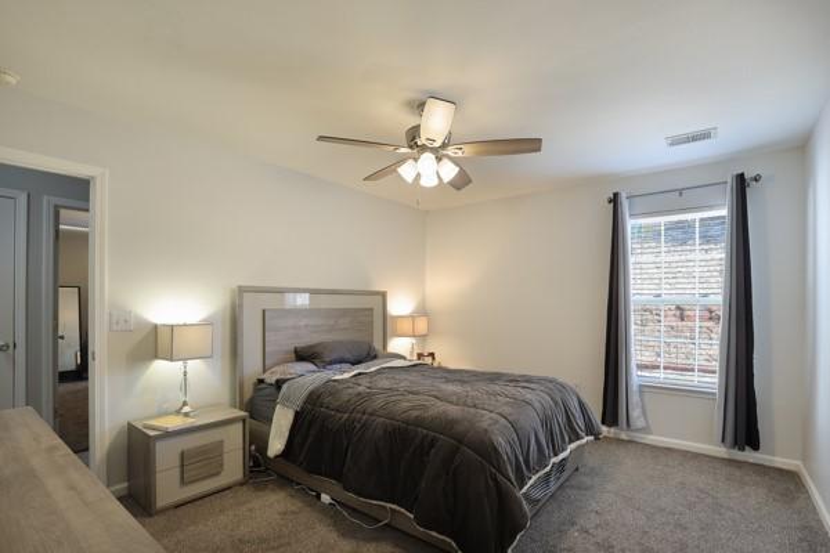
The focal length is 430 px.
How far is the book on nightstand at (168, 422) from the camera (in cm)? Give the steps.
Edges: (144, 428), (194, 417)
Actual span: about 33.3 cm
Span in the image = sqrt((194 - 144)^2 + (428 - 417)^2) = 51 px
Depth = focal length * actual span / span in the image = 430 * 33.3 / 51 = 280.8 cm
